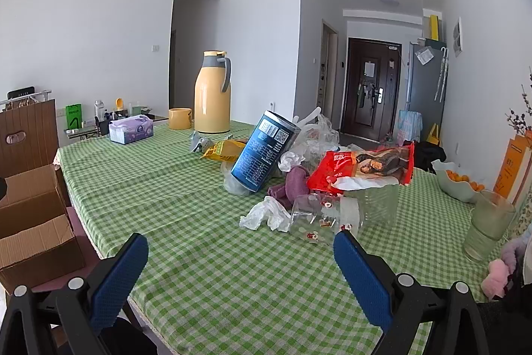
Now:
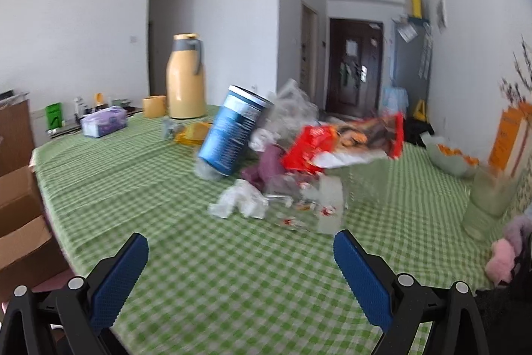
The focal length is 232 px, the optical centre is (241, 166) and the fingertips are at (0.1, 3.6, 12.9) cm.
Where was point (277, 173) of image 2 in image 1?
[301, 193]
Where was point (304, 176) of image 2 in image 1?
[326, 197]
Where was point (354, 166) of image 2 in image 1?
[369, 190]
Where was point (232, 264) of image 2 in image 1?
[261, 270]
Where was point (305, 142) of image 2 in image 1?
[327, 166]
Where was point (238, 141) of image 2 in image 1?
[266, 161]
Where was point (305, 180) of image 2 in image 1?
[327, 200]
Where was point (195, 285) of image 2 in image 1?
[226, 288]
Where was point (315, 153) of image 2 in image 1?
[337, 177]
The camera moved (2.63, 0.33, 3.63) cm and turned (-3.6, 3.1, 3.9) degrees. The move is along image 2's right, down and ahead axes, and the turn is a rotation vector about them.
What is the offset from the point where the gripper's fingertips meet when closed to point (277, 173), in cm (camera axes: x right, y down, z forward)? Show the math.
In image 1: (301, 193)
Lens distortion: too large to triangulate
Estimated depth ≈ 31.7 cm
Right of the camera = (x - centre x) × depth / focal length = (277 - 241) × 31.7 / 232 = 4.9 cm
Down from the camera = (y - centre y) × depth / focal length = (173 - 166) × 31.7 / 232 = 1.0 cm
Offset = (right, down, depth) - fingertips = (4.9, 1.0, 31.7) - (0.1, 3.6, 12.9) = (4.8, -2.6, 18.8) cm
Between the fingers? no
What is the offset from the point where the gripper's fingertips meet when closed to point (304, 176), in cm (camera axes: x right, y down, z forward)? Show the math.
In image 1: (326, 197)
Lens distortion: too large to triangulate
Estimated depth ≈ 27.0 cm
Right of the camera ≈ 7.7 cm
Down from the camera ≈ 1.2 cm
Offset = (right, down, depth) - fingertips = (7.7, 1.2, 27.0) - (0.1, 3.6, 12.9) = (7.6, -2.4, 14.1) cm
Between the fingers? no
